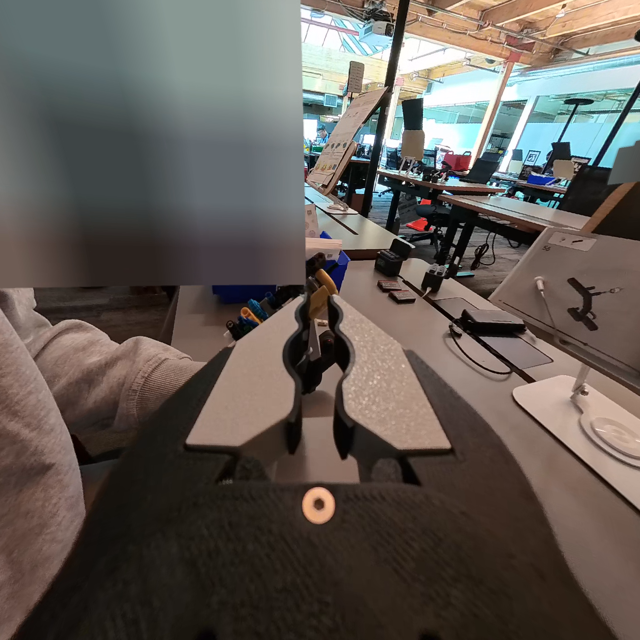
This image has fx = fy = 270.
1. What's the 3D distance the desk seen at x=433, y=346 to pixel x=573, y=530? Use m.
Close to 0.301 m.
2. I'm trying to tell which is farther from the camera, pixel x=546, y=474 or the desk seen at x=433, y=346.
The desk seen at x=433, y=346 is deeper.
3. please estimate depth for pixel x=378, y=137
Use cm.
Depth: 147.7 cm.
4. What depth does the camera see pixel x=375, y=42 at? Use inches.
Close to 193.7 in.
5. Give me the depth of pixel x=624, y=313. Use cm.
Looks like 28.9 cm.
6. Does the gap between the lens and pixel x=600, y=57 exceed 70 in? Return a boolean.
True
